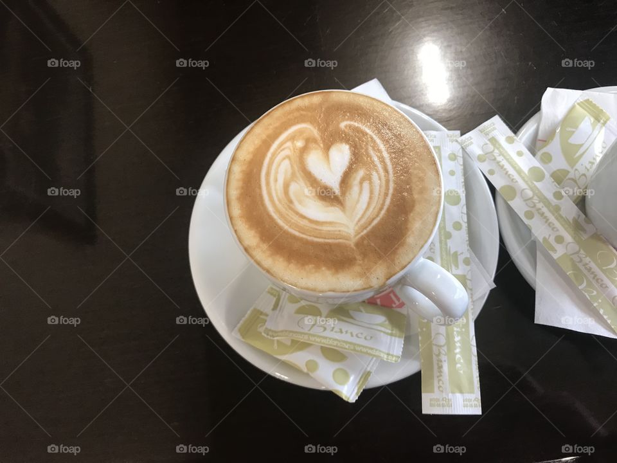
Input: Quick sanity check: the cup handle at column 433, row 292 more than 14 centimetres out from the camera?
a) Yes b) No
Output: a) Yes
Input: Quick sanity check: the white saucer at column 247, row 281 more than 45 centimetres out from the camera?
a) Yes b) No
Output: b) No
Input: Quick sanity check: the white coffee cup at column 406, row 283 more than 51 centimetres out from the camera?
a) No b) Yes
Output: a) No
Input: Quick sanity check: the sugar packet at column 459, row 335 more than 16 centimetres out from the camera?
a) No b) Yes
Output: b) Yes
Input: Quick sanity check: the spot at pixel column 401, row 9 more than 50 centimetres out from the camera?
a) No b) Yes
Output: a) No
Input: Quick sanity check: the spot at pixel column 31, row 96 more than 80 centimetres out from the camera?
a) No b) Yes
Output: a) No
